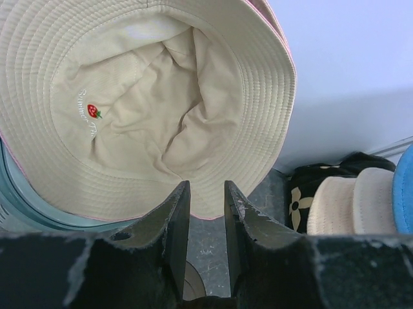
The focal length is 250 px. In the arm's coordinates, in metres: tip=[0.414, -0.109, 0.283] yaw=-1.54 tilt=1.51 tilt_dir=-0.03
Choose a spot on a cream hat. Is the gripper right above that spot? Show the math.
Cream hat: pixel (149, 97)
Where the gripper would land: (123, 223)
Gap right in the image: about 0.015 m
Gap up in the image: about 0.177 m
Image right, in the arm's axes = (cos(yaw), sin(yaw)) = (cos(-1.54), sin(-1.54)) = (0.031, -1.000)
Image up, in the arm's axes = (-sin(yaw), cos(yaw)) = (1.000, 0.031)
Move = gap right * image right + gap up * image up = 0.015 * (0.031, -1.000) + 0.177 * (1.000, 0.031) = (0.177, -0.010) m
New position = tip + move = (0.414, -0.109) + (0.177, -0.010) = (0.591, -0.119) m
Length of the move = sqrt(0.177^2 + (-0.010)^2) = 0.177 m
Lined up (within 0.02 m)? 0.177 >= 0.02, so no
